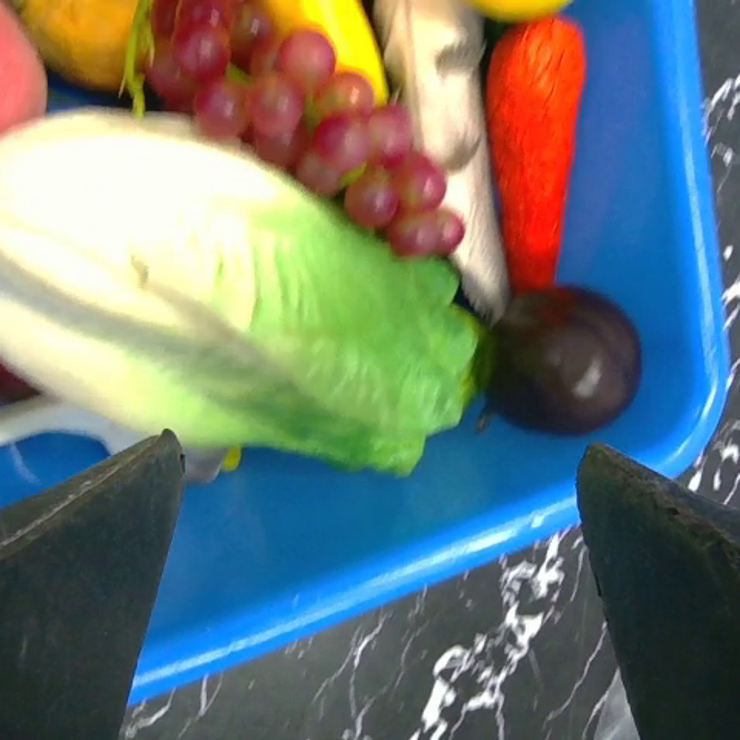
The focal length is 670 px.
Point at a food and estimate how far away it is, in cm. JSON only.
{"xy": [207, 295], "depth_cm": 17.3}
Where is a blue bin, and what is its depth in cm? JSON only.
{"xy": [359, 524], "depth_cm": 24.4}
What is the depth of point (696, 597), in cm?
9.3
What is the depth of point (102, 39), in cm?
22.0
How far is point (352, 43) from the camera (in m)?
0.236
